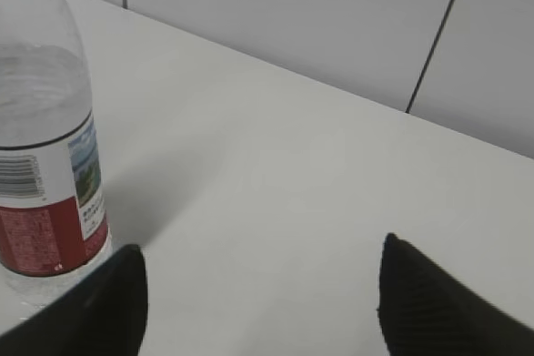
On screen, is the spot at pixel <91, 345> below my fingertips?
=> yes
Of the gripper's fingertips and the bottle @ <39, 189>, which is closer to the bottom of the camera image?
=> the gripper's fingertips
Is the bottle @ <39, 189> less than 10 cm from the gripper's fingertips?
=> no
